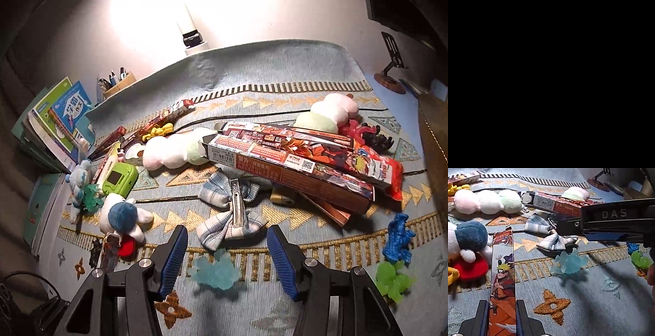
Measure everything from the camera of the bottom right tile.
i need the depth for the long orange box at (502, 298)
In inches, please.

4.3

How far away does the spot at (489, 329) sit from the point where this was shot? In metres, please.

0.094

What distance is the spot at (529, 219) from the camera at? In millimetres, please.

269

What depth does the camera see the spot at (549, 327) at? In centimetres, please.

15.9

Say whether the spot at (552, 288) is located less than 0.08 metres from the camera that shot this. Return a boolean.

False

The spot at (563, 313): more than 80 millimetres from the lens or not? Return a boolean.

True

